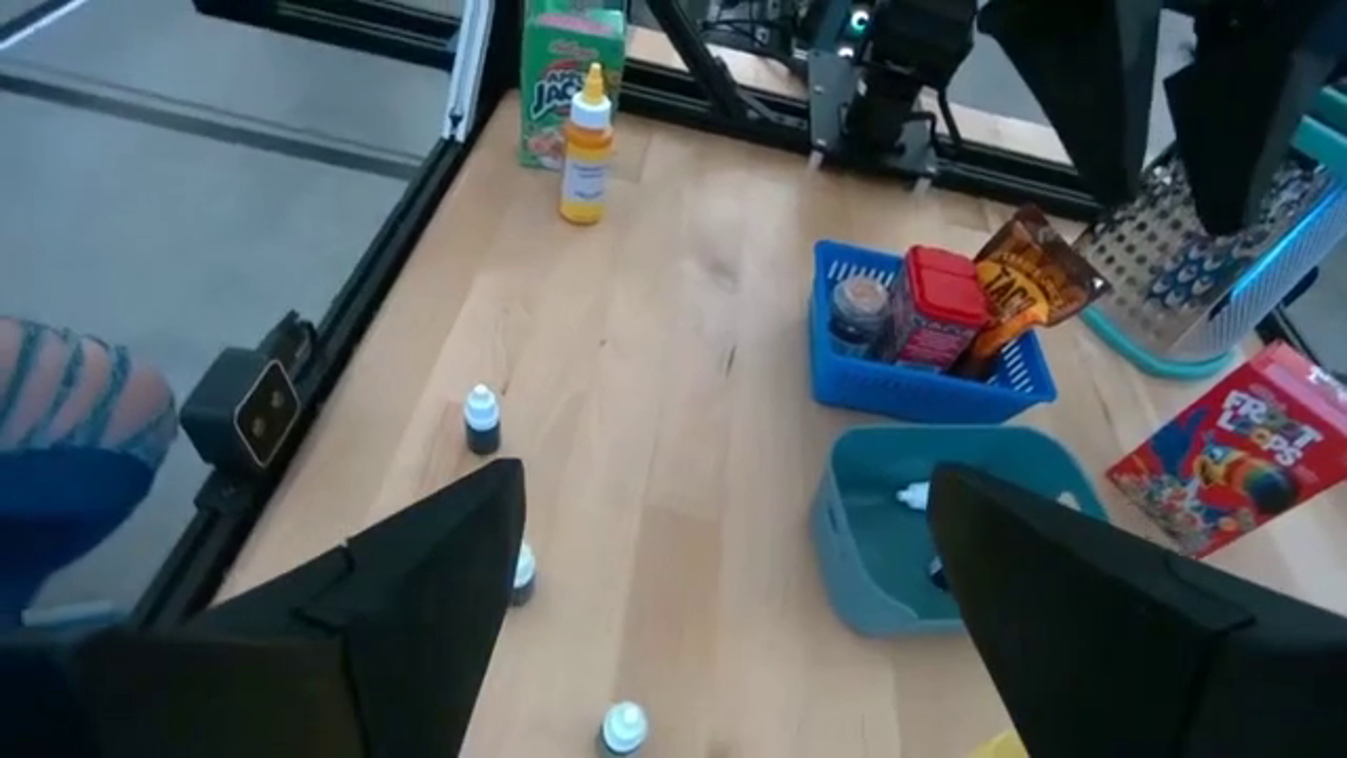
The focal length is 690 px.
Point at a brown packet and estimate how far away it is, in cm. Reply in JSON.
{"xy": [1040, 283], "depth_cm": 43.7}
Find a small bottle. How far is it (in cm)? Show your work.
Position in the image: (592, 106)
Opposite edges: (583, 224), (592, 64)
Size in the image = √((592 − 583)² + (224 − 64)²) = 160 px
Physical size ≈ 11.5 cm
Depth = focal length × physical size / size in the image = 690 × 11.5 / 160 = 49.6 cm
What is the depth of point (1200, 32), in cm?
23.4
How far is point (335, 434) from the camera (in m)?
0.380
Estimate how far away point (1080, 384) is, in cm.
52.3
